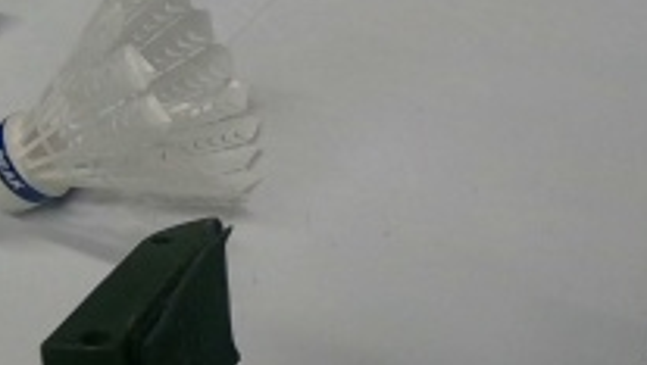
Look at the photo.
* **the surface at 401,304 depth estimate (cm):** 15.6
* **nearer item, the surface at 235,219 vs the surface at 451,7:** surface at 235,219
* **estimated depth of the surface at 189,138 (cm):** 20.2
